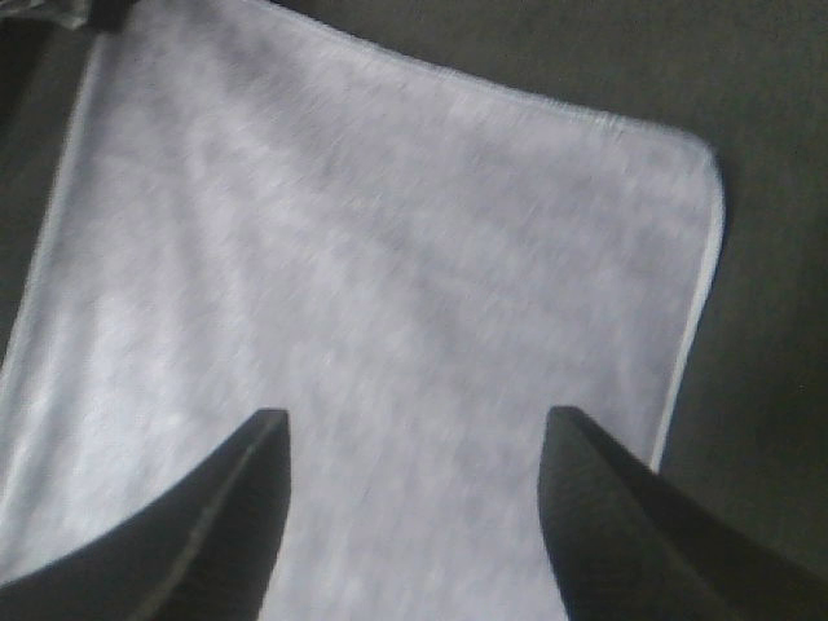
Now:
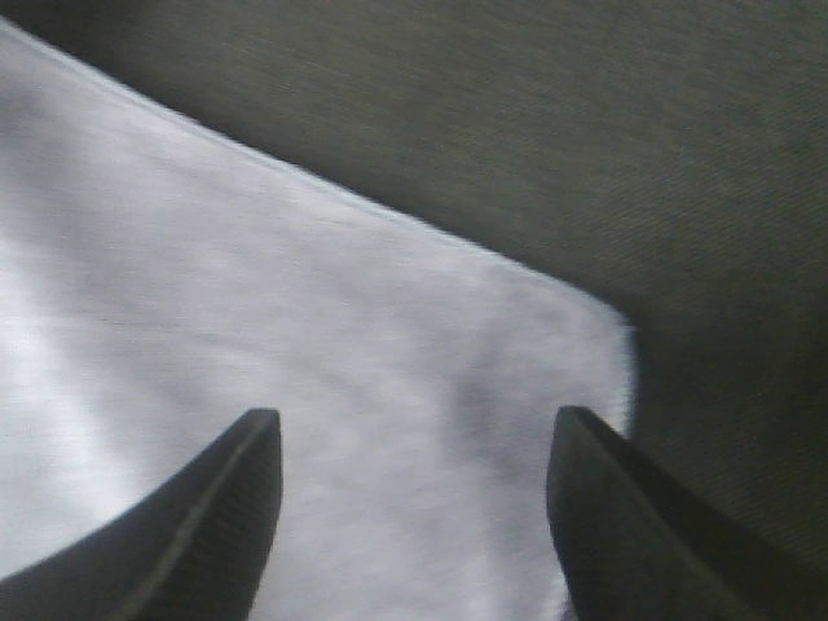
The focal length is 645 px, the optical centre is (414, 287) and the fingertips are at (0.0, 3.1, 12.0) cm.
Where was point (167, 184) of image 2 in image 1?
[367, 99]
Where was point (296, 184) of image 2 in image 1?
[456, 86]
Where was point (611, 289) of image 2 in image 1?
[698, 119]
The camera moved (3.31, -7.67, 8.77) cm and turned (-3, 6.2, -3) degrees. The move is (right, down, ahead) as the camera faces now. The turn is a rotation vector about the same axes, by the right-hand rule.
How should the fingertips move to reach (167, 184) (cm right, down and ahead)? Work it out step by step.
In image 1: (367, 99)
Lens distortion: small
Corrected for the turn = (367, 99) rotated by (3, -6.2, 3) degrees = (306, 55)
Shift in x = 306 - 167 = 139 px
Pixels from centre = 306 - 414 = -108 px
Depth = (focal length · move right - pixels from centre · move ahead) / shift = (645 · 3.31 - (-108) · 8.77) / 139 = (2134.95 - (-947.16)) / 139 = 3082.11 / 139 = 22.2 cm
Right of the camera = (x - centre x) · depth / focal length = (167 - 414) · 22.2 / 645 = -8.5 cm
Down from the camera = (y - centre y) · depth / focal length = (184 - 287) · 22.2 / 645 = -3.5 cm
From the fingertips = (right, down, depth) - fingertips = (-8.5, -3.5, 22.2) - (0.0, 3.1, 12.0) = (-8.5, -6.6, 10.2) cm
Would closing now pinch that exact spot? no
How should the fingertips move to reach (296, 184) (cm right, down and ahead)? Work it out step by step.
In image 1: (456, 86)
Lens distortion: small
Corrected for the turn = (456, 86) rotated by (3, -6.2, 3) degrees = (398, 49)
Shift in y = 49 - 184 = -135 px
Pixels from centre = 49 - 287 = -238 px
Depth = (focal length · move down - pixels from centre · move ahead) / shift = (645 · (-7.67) - (-238) · 8.77) / (-135) = (-4947.15 - (-2087.26)) / (-135) = -2859.89 / (-135) = 21.2 cm
Right of the camera = (x - centre x) · depth / focal length = (296 - 414) · 21.2 / 645 = -3.9 cm
Down from the camera = (y - centre y) · depth / focal length = (184 - 287) · 21.2 / 645 = -3.4 cm
From the fingertips = (right, down, depth) - fingertips = (-3.9, -3.4, 21.2) - (0.0, 3.1, 12.0) = (-3.9, -6.5, 9.2) cm
Would closing now pinch that exact spot? no
